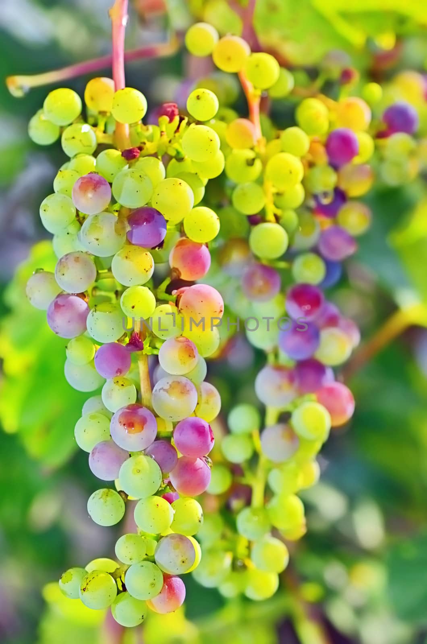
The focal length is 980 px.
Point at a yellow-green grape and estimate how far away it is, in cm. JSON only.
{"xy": [173, 199], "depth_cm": 28.8}
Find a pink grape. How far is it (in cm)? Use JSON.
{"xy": [133, 428], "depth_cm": 27.6}
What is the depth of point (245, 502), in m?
0.38
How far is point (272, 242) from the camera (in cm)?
33.6
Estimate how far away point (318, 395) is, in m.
0.36
